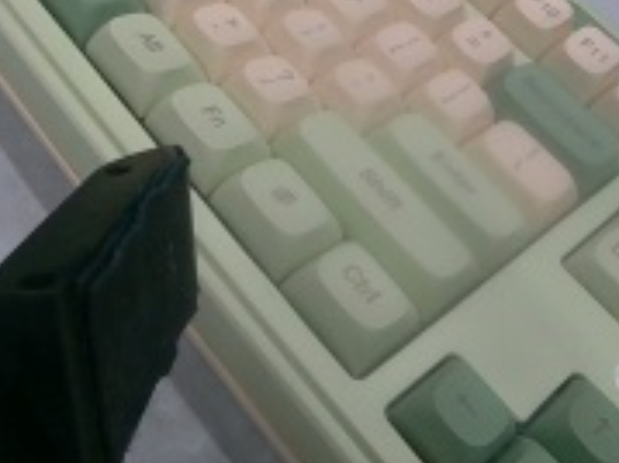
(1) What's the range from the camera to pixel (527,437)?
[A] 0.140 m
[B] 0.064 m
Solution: A
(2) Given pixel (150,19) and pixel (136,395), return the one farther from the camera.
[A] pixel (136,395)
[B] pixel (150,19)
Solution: B
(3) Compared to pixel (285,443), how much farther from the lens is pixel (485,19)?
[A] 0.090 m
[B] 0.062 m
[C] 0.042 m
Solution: B
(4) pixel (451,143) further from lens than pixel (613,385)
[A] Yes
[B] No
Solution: A
